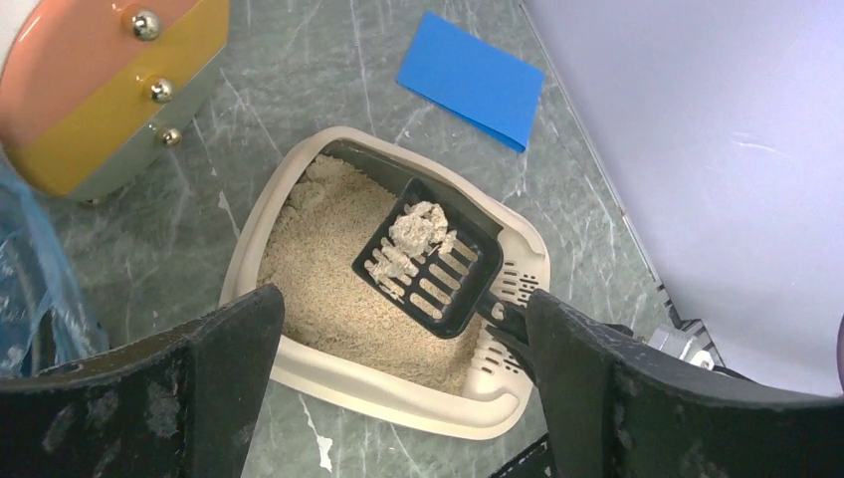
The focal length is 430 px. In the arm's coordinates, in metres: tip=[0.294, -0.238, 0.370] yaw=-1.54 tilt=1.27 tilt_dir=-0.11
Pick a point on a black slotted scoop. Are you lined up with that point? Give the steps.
Black slotted scoop: at (453, 289)
Going straight down, the gripper lands at: (275, 360)
Offset right in the image ≈ 0.127 m
Offset up in the image ≈ 0.057 m
Image right, in the arm's axes = (cos(yaw), sin(yaw)) = (cos(-1.54), sin(-1.54)) = (0.031, -1.000)
Image up, in the arm's axes = (-sin(yaw), cos(yaw)) = (1.000, 0.031)
Move = offset right · image right + offset up · image up = 0.127 · (0.031, -1.000) + 0.057 · (1.000, 0.031) = (0.061, -0.125) m
New position = tip + move = (0.294, -0.238) + (0.061, -0.125) = (0.355, -0.363) m
Distance to move = √(0.061² + (-0.125)²) = 0.139 m
Lined up (within 0.02 m)? 0.139 ≥ 0.02, so no
